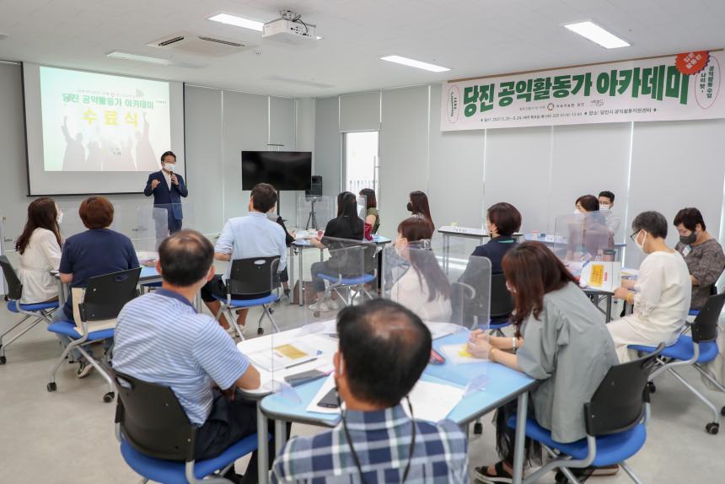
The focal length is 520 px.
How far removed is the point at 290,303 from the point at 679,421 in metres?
3.91

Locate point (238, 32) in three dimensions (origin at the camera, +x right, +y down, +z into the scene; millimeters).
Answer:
(-1264, -2144, 5363)

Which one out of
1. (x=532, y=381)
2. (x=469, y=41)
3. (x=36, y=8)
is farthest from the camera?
(x=469, y=41)

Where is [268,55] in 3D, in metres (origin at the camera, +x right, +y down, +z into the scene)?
(-1.16, -2.31, 6.47)

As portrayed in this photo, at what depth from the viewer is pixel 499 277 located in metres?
3.42

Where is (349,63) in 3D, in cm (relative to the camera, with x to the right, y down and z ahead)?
(-17, -235, 689)

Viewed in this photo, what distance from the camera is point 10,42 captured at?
5.89 m

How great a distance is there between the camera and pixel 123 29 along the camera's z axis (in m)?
5.36

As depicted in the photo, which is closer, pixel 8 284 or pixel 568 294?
pixel 568 294

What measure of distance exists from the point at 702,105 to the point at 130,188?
7927 mm

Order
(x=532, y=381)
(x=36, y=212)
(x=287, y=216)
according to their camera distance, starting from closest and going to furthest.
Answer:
(x=532, y=381), (x=36, y=212), (x=287, y=216)

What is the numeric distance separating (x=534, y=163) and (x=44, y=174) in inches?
273

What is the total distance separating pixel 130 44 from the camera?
599 centimetres

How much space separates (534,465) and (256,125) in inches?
337

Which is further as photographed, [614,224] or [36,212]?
[614,224]

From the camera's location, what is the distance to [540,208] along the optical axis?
297 inches

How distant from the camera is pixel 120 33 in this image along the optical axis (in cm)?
550

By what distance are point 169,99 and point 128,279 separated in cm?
585

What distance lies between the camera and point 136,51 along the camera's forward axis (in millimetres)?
6375

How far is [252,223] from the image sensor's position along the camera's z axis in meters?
4.19

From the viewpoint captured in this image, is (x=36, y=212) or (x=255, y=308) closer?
(x=36, y=212)

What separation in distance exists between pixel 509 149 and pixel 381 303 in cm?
711

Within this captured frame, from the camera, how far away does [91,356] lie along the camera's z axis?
155 inches
